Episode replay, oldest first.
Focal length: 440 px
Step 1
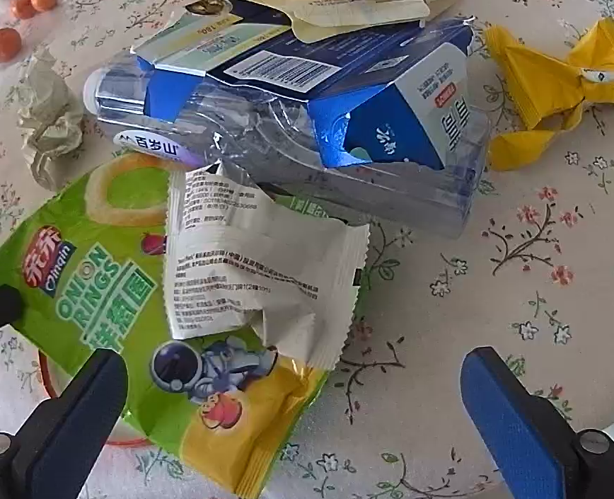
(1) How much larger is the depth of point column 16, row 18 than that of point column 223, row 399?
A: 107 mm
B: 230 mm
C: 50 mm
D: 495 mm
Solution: B
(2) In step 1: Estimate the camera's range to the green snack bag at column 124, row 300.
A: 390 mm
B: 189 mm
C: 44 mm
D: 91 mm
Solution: B
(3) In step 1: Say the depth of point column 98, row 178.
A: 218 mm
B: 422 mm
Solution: A
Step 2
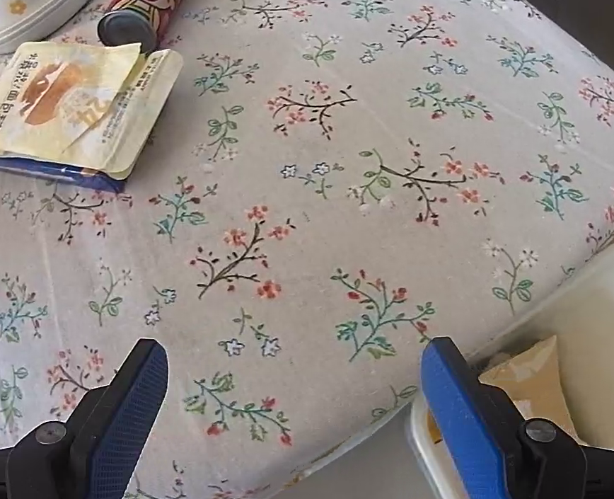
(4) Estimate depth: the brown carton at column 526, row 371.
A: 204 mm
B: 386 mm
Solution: B
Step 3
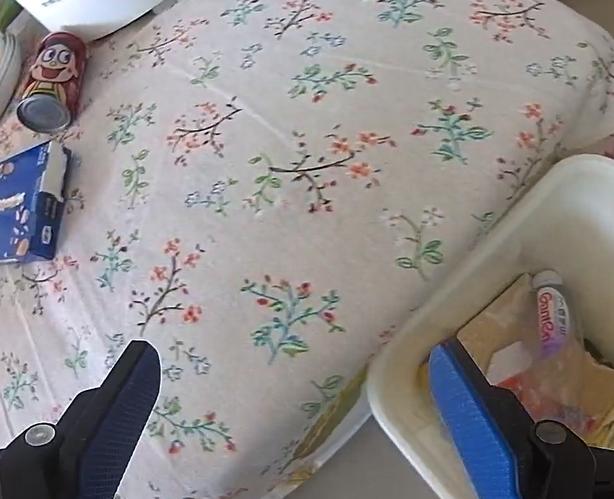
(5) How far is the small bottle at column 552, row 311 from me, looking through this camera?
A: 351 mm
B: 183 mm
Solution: A
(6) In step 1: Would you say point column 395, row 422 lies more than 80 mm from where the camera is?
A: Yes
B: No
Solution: A
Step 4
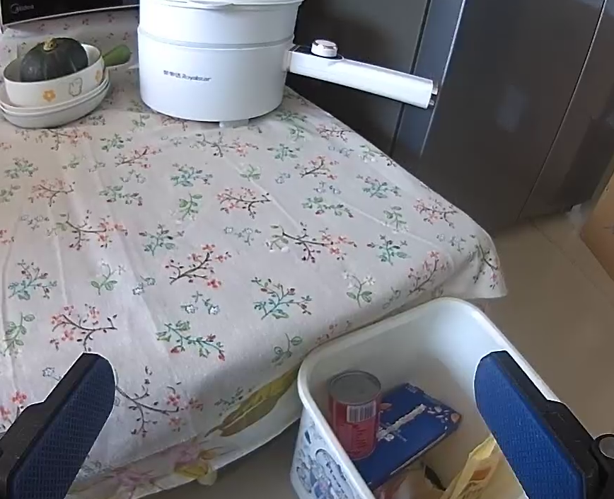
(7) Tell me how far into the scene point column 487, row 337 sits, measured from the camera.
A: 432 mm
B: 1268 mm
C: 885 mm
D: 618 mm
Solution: A
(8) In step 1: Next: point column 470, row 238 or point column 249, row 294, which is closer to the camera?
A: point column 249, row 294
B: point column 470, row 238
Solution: A
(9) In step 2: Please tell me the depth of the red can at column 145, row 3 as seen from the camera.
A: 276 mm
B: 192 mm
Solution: A
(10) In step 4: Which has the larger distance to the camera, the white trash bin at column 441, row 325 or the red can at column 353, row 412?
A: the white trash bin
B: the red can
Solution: A
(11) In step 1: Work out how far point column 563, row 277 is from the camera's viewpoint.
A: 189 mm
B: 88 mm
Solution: A
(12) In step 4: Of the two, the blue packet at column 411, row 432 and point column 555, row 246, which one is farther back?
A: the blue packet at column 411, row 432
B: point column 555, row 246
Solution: B
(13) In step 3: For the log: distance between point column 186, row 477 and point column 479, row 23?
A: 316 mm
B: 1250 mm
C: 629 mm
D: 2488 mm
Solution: A
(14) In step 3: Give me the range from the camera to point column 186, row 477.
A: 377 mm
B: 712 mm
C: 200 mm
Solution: C
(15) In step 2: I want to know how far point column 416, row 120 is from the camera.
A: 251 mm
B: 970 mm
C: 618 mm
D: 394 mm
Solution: A
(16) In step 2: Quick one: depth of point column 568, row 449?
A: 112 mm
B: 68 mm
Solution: B
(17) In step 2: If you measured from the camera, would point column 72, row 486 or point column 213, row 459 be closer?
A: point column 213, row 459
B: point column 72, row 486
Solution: B
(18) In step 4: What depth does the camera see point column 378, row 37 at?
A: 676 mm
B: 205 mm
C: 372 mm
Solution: A
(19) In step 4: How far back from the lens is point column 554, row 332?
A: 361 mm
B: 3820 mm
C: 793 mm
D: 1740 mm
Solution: C
